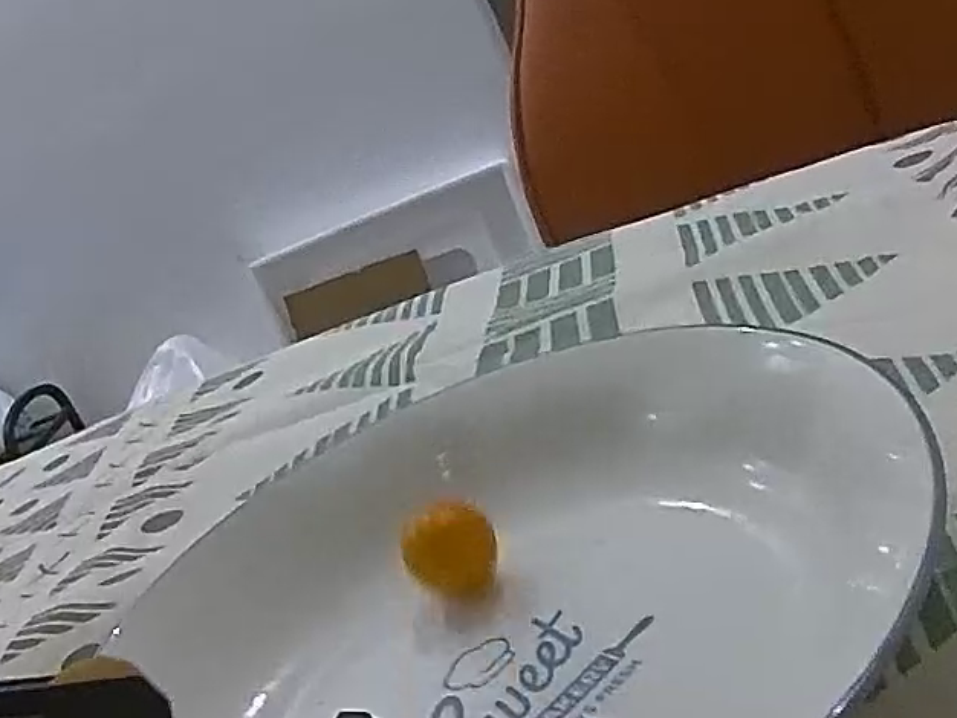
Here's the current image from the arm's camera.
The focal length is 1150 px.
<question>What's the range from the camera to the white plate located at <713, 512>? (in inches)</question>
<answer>10.7 in.</answer>
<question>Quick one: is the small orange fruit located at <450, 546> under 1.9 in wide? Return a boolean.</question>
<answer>True</answer>
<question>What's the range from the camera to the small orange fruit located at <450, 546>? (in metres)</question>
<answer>0.289 m.</answer>
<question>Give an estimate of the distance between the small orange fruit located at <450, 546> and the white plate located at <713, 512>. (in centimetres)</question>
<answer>6.7 cm.</answer>
